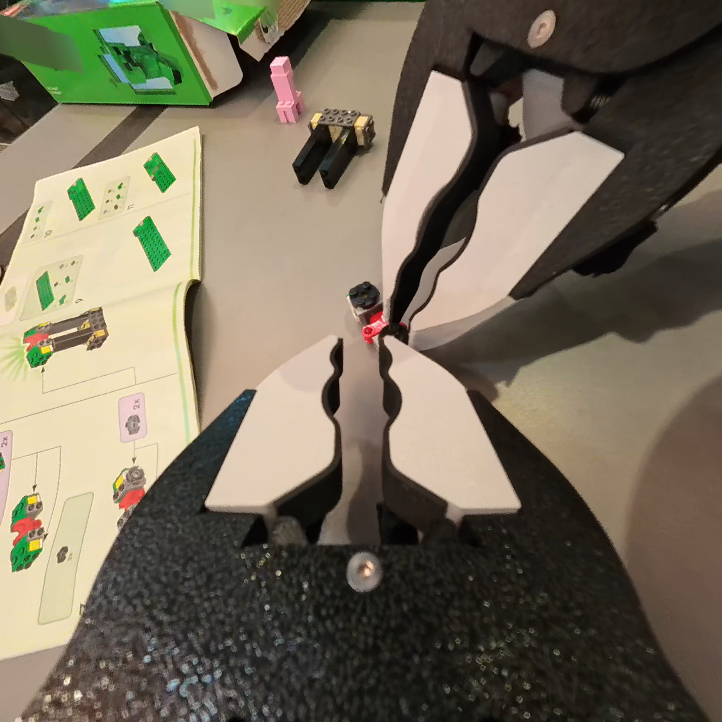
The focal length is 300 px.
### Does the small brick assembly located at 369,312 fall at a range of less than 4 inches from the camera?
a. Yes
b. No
b.

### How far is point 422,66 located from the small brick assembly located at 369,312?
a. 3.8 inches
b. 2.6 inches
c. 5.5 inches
a.

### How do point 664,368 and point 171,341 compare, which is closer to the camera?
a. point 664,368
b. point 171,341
a.

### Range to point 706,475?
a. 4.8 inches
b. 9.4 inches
a.

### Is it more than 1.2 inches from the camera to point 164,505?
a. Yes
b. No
a.

